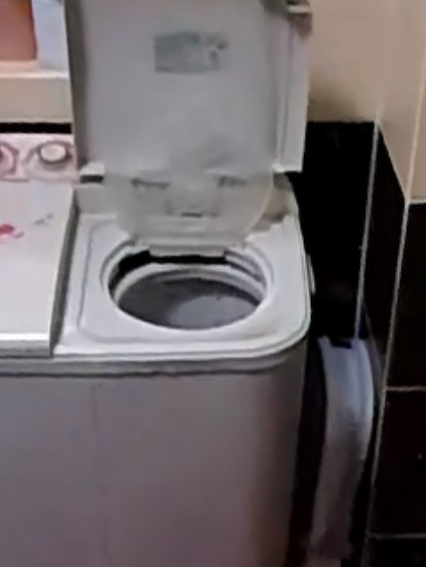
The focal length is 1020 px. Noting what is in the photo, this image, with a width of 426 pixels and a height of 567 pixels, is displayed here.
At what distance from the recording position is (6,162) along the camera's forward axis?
155.6cm

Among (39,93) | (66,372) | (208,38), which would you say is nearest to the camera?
(66,372)

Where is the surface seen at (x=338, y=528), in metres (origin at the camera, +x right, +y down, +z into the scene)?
(0.229, 0.448, 1.837)

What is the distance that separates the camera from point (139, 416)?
4.230ft

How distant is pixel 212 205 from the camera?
1501 millimetres

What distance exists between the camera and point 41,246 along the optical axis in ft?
4.612

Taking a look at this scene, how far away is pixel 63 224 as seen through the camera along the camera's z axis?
1422 mm

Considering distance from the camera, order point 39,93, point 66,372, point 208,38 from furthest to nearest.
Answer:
point 39,93, point 208,38, point 66,372

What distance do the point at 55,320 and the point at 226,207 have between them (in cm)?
32.0

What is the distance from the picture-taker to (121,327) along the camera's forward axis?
1367mm

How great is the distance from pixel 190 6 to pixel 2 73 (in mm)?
395

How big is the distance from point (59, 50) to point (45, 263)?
363 millimetres

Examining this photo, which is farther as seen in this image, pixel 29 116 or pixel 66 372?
pixel 29 116

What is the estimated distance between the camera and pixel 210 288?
4.979 ft

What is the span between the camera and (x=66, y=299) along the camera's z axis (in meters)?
1.339

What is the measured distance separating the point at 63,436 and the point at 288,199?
1.653 ft

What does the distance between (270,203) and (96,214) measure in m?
0.255

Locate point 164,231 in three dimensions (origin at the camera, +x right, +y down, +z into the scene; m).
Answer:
(-0.071, -0.074, 1.507)

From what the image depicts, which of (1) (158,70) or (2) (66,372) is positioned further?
(1) (158,70)

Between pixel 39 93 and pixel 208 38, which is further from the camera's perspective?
pixel 39 93

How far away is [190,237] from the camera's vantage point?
59.40 inches

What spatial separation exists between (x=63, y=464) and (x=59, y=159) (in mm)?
469

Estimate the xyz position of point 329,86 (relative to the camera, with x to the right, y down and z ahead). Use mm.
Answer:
(190, -319, 1680)
